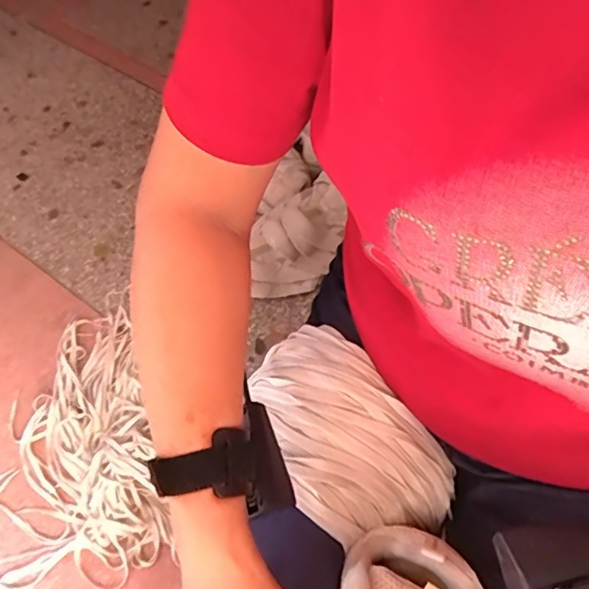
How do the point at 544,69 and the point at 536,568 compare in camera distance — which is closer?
the point at 544,69

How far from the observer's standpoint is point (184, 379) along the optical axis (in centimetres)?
28.0

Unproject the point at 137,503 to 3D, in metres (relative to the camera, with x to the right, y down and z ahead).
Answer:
(-0.232, 0.308, 0.764)

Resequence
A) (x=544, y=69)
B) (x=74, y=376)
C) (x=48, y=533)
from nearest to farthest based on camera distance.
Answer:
(x=544, y=69), (x=48, y=533), (x=74, y=376)

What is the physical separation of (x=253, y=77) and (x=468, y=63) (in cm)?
10.9

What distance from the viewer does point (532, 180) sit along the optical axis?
17.3 centimetres

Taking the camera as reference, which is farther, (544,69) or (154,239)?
(154,239)

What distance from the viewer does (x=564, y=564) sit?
0.812 ft

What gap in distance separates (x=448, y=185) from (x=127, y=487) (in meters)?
0.712

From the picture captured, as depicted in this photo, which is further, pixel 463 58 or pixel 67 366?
pixel 67 366

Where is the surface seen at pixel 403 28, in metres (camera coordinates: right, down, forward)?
(0.039, -0.095, 0.185)

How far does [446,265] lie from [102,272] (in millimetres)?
956

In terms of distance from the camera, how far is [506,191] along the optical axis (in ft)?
0.585

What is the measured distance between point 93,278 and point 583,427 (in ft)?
3.136

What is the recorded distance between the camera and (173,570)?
756 millimetres

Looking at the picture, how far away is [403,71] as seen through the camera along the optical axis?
0.191m

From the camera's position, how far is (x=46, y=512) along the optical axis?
2.666 ft

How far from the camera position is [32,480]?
840 millimetres

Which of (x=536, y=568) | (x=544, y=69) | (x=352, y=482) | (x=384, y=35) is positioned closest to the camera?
(x=544, y=69)

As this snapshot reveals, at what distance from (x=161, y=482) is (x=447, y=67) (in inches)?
9.20

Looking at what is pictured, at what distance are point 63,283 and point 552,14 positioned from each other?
102.6cm

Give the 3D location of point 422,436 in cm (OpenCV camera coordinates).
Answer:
(9.8, 10.9, 39.8)

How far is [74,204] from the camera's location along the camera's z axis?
1.161 m
